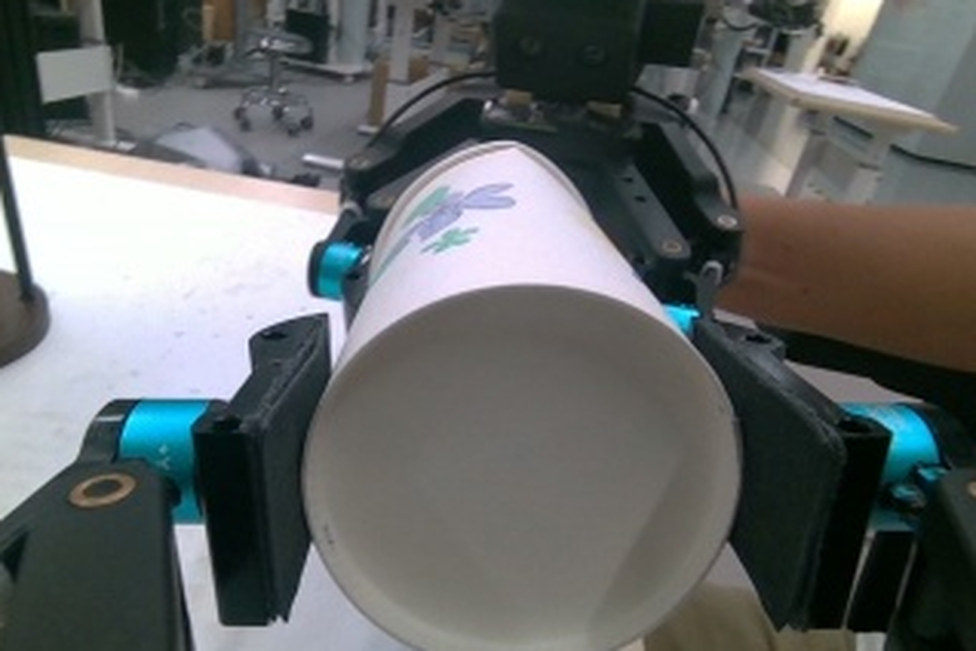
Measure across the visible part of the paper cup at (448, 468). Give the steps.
Real span ≈ 5.1 cm
Opposite edges: (326, 562), (658, 310)
Apparent span = √((658 − 326)² + (562 − 310)²) = 417 px
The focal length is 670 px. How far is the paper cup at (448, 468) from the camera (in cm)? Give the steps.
Distance = focal length × real span / apparent span = 670 × 5.1 / 417 = 8.2 cm
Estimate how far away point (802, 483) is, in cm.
7.6
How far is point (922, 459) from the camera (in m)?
0.079
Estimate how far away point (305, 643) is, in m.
0.212
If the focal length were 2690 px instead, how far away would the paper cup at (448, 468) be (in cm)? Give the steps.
Distance = focal length × real span / apparent span = 2690 × 5.1 / 417 = 32.9 cm
